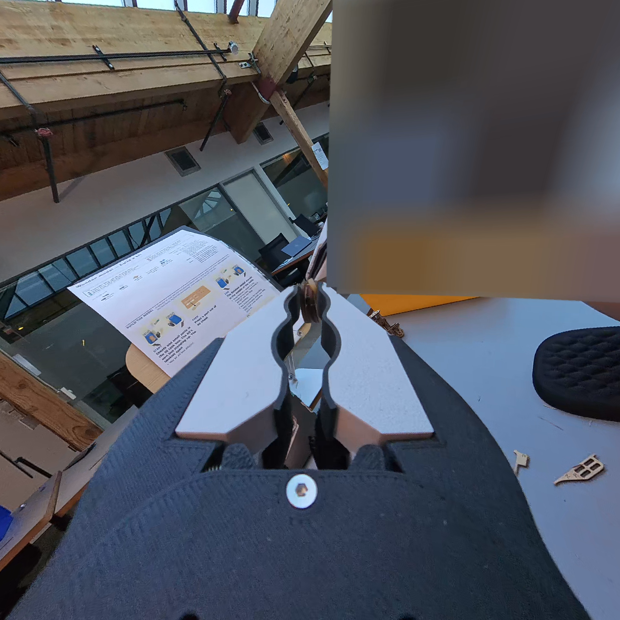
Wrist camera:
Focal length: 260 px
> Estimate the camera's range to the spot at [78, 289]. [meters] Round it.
About 0.54 m.
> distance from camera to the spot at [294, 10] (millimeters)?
I'd estimate 3476 mm.
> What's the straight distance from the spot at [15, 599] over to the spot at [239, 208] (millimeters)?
I'd say 4975 mm.
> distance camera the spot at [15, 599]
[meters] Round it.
Roughly 1.17 m.
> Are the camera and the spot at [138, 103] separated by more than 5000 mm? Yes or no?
no
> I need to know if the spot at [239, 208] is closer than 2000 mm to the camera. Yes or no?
no
